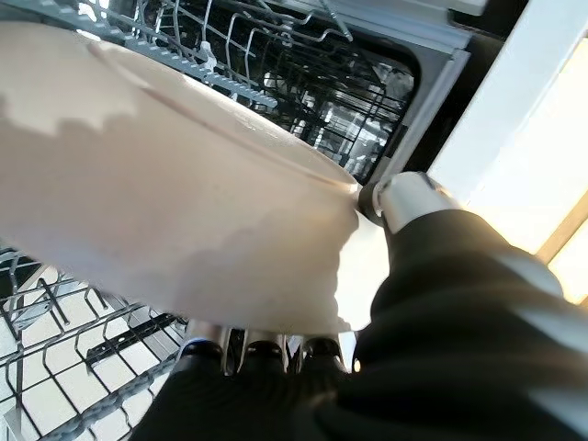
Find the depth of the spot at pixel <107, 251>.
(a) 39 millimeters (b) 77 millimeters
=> b
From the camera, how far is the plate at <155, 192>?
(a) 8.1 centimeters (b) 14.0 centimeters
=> a
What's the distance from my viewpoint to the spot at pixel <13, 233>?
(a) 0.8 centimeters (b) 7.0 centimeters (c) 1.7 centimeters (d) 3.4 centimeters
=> b
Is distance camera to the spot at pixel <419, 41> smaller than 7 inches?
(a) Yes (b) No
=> b
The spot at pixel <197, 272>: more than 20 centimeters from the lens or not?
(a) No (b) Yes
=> a
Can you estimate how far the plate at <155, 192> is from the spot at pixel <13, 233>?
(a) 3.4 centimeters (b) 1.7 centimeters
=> a
